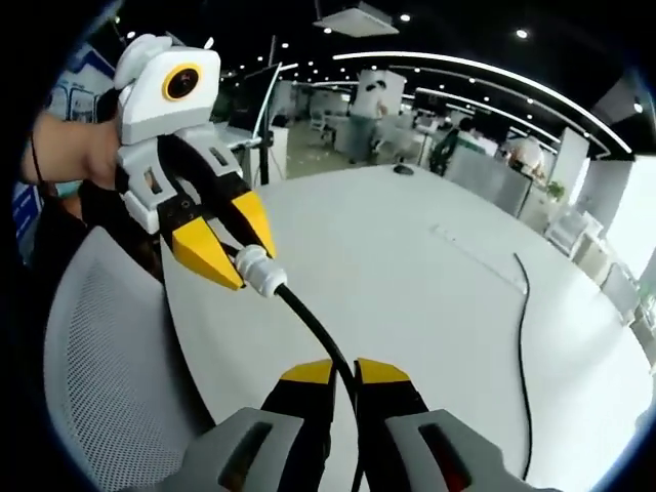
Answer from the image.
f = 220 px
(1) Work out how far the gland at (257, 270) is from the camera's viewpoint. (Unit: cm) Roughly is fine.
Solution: 12
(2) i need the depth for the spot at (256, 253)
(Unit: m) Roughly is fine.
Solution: 0.12
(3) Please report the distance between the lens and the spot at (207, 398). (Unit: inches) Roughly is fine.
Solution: 7
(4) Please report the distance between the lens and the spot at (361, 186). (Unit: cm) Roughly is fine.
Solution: 70
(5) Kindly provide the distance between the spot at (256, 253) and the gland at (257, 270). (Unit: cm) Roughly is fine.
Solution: 1
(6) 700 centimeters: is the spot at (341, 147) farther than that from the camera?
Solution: no
